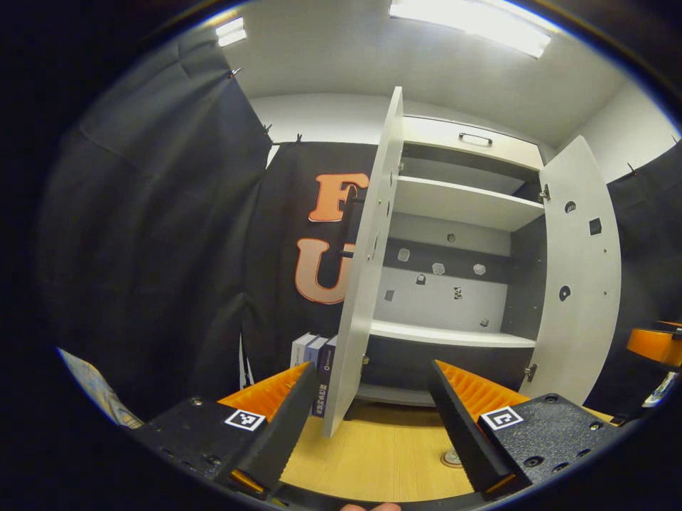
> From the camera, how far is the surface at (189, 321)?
about 26.3 in
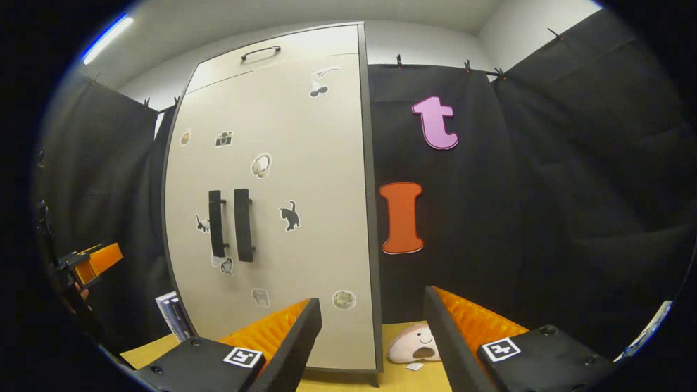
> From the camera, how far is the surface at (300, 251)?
about 15.6 in
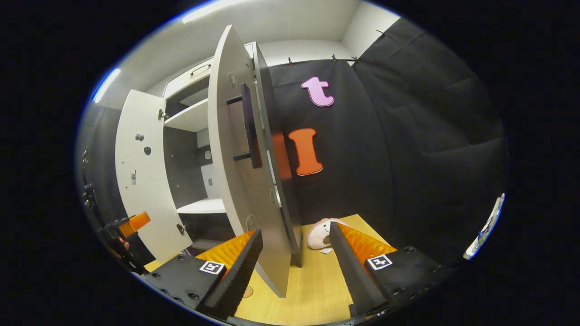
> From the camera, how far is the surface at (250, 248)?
about 4.0 in
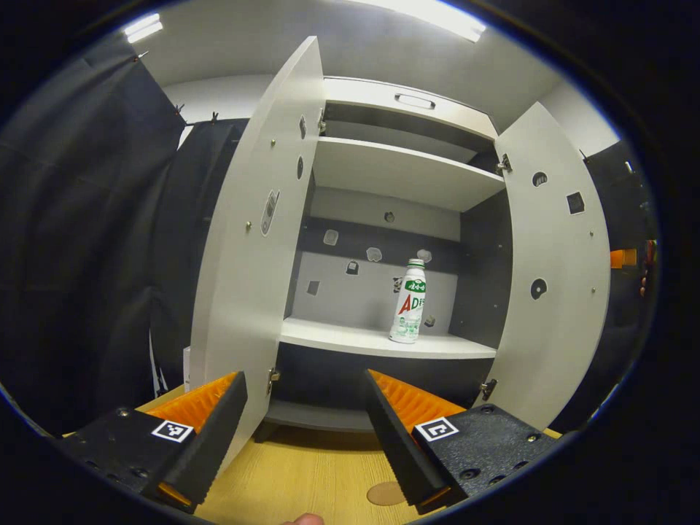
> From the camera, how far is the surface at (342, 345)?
about 15.0 in
